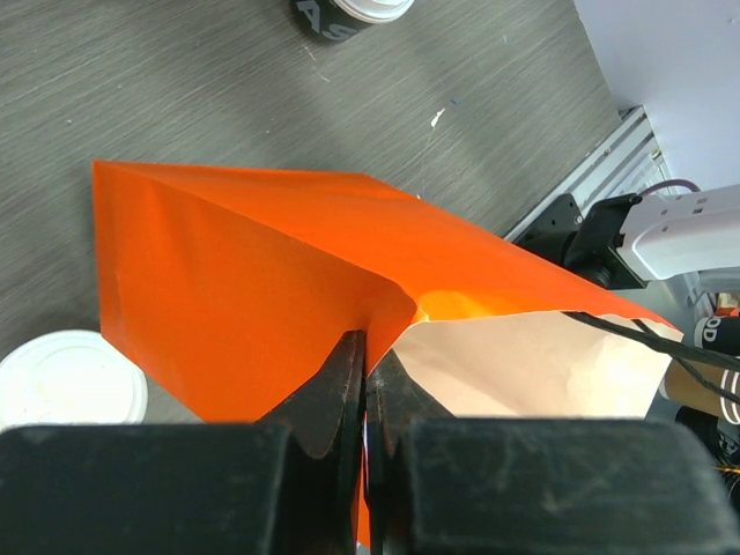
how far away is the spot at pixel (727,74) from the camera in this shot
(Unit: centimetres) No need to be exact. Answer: 60 cm.
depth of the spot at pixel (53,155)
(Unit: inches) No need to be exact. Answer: 14 in.
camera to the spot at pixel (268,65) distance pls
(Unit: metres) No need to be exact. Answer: 0.43 m.
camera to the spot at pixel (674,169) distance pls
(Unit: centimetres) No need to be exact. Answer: 73 cm.
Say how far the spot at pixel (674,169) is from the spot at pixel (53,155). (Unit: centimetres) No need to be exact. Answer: 77 cm.
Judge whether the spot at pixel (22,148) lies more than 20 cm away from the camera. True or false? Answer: True.
